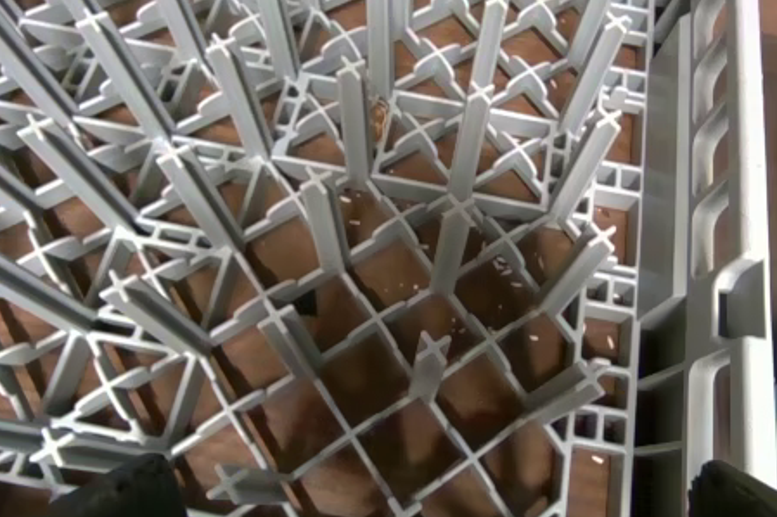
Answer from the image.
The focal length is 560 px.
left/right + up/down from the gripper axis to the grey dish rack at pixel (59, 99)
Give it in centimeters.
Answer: 19.0 cm to the left; 3.4 cm up
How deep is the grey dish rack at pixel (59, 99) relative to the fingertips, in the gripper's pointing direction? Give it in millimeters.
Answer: about 223 mm
